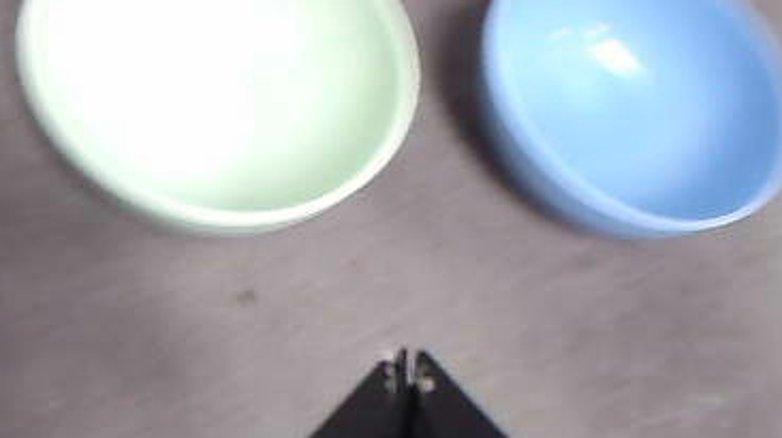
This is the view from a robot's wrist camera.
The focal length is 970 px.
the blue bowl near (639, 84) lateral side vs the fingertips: right
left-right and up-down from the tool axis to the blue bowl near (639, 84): 4.3 inches right; 1.6 inches down
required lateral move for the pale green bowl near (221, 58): left
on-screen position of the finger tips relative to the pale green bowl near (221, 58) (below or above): below
